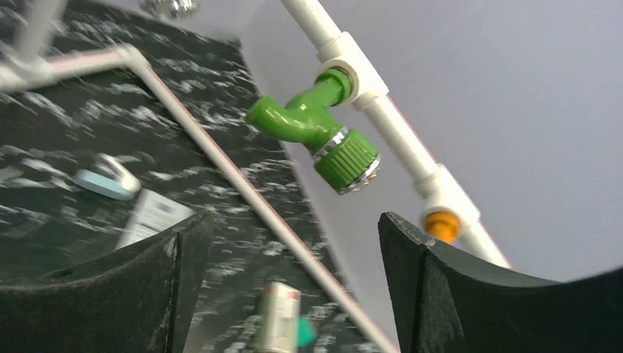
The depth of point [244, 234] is 603 millimetres.
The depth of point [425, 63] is 642 millimetres.
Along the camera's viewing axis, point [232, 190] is 635 millimetres out.
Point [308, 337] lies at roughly 578 millimetres from the camera.
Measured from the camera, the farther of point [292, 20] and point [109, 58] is point [292, 20].
